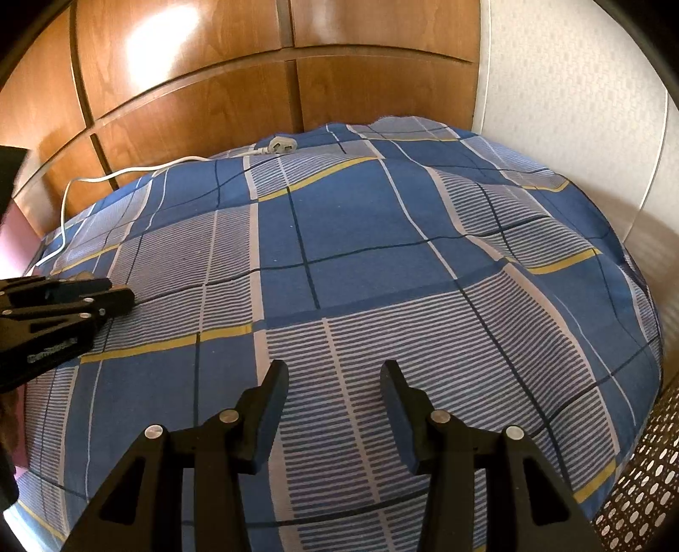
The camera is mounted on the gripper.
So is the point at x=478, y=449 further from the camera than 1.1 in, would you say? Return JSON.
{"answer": true}
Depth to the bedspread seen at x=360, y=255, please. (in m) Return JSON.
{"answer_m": 0.181}
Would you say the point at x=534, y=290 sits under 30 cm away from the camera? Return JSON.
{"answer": true}
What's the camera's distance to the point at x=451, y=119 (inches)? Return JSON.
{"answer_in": 16.4}
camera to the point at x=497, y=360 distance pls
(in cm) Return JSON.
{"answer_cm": 12.1}
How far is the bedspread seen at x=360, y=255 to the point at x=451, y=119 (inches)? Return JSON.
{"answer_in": 18.7}
